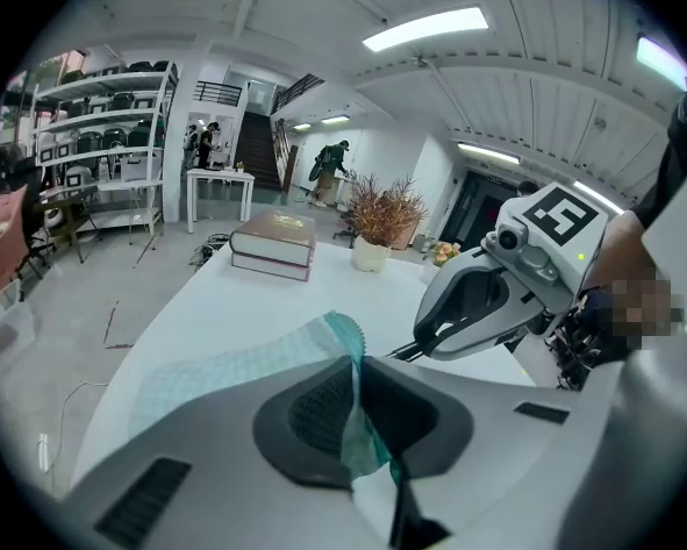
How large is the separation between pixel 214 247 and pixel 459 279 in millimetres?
1825

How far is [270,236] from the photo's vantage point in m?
0.319

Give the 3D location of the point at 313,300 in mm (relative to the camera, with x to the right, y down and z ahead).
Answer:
(-56, 47, 318)

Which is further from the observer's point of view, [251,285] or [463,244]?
[463,244]

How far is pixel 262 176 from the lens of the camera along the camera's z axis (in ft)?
13.429

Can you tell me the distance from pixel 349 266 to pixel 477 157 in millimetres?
4715

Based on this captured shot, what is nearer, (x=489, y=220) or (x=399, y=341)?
(x=399, y=341)

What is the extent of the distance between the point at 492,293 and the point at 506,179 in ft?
16.737

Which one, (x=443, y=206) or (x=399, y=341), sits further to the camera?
(x=443, y=206)

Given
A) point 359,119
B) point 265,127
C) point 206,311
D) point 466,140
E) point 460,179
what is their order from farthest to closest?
1. point 265,127
2. point 460,179
3. point 359,119
4. point 466,140
5. point 206,311

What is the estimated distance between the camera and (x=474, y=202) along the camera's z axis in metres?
3.859

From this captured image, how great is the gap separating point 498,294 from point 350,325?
0.146m

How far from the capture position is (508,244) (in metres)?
0.119

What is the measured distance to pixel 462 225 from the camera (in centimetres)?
422.7

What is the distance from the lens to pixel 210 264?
12.19 inches

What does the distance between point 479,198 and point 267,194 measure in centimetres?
541.1

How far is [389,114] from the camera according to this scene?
2642 mm

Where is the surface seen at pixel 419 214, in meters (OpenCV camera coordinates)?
(0.191, -0.155, 0.409)

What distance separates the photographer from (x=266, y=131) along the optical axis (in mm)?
4266

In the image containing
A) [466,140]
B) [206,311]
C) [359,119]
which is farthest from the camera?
[359,119]

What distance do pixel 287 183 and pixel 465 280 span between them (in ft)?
15.885

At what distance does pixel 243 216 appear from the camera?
233.2 cm

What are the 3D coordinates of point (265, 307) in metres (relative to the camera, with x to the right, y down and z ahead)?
(-0.125, 0.052, 0.268)
